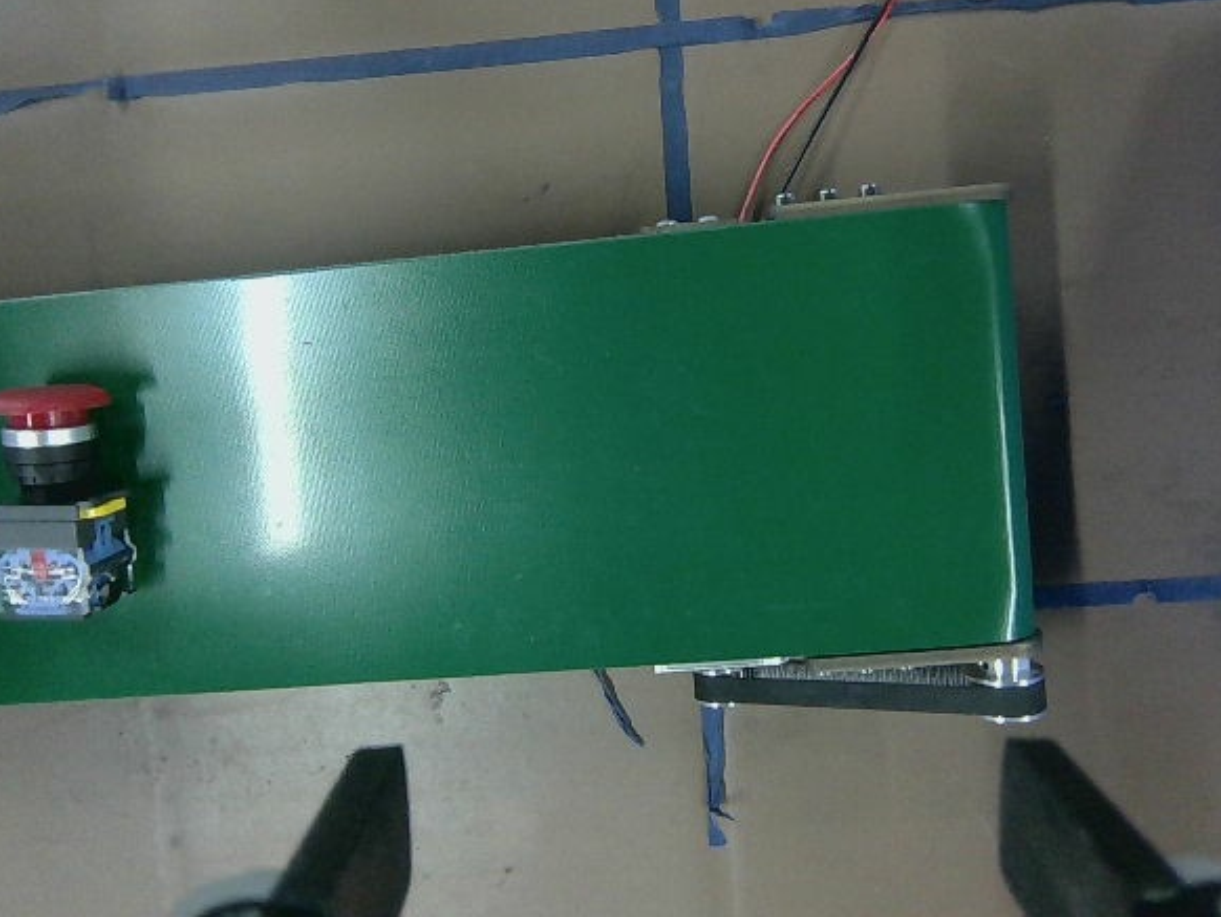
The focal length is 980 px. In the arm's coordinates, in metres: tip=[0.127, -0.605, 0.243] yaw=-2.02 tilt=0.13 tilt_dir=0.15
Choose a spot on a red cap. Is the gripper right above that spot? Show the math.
Red cap: at (38, 408)
Spot straight below the gripper: (701, 575)
Gap right in the image ≈ -0.225 m
Gap up in the image ≈ 0.063 m
Image right, in the arm's axes = (cos(yaw), sin(yaw)) = (cos(-2.02), sin(-2.02)) = (-0.434, -0.901)
Image up, in the arm's axes = (-sin(yaw), cos(yaw)) = (0.901, -0.434)
Move = gap right × image right + gap up × image up = -0.225 × (-0.434, -0.901) + 0.063 × (0.901, -0.434) = (0.154, 0.175) m
Target = tip + move = (0.127, -0.605) + (0.154, 0.175) = (0.281, -0.430) m
Distance to move = √(0.154² + 0.175²) = 0.233 m
Lined up (within 0.02 m)? 0.233 ≥ 0.02, so no
